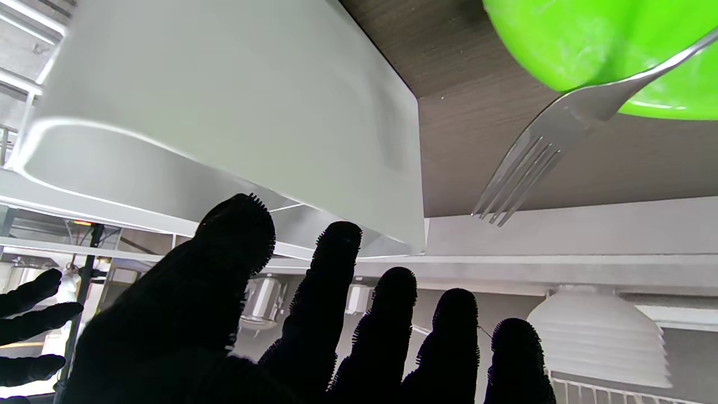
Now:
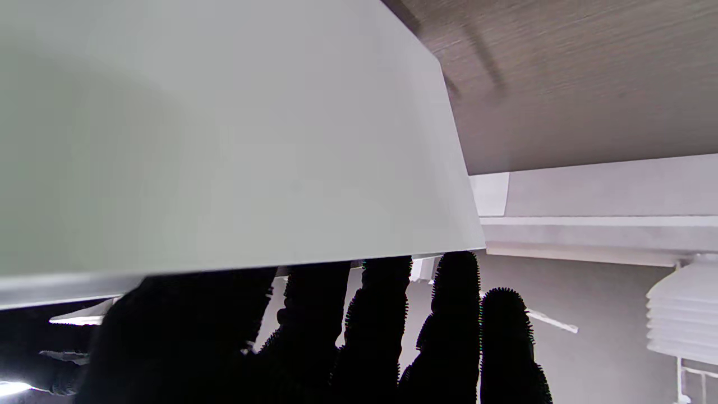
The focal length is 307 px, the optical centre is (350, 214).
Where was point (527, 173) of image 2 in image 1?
[443, 219]
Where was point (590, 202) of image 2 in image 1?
[487, 244]
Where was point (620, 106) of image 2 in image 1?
[484, 172]
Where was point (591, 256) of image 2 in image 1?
[488, 288]
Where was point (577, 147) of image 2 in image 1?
[471, 200]
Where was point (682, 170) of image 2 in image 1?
[549, 219]
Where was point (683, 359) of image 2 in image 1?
[552, 372]
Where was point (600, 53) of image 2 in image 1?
[452, 138]
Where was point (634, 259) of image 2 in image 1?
[517, 290]
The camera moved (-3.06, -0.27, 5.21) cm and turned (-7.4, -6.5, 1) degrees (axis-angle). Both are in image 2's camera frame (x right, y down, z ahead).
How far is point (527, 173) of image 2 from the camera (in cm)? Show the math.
In image 1: (443, 219)
Lens distortion: small
Corrected for the turn = (443, 219) rotated by (7.4, 6.5, -1) degrees = (483, 176)
Shift in x = 483 - 527 = -44 px
Pixels from centre = 483 - 350 = 133 px
Depth = (focal length · move right - pixels from centre · move ahead) / shift = (307 · (-3.06) - 133 · 5.21) / (-44) = (-939.42 - 692.93) / (-44) = -1632.35 / (-44) = 37.1 cm
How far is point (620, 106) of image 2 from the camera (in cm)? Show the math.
In image 1: (484, 172)
Lens distortion: small
Corrected for the turn = (484, 172) rotated by (7.4, 6.5, -1) degrees = (531, 124)
Shift in x = 531 - 620 = -89 px
Pixels from centre = 531 - 350 = 181 px
Depth = (focal length · move right - pixels from centre · move ahead) / shift = (307 · (-3.06) - 181 · 5.21) / (-89) = (-939.42 - 943.01) / (-89) = -1882.43 / (-89) = 21.2 cm
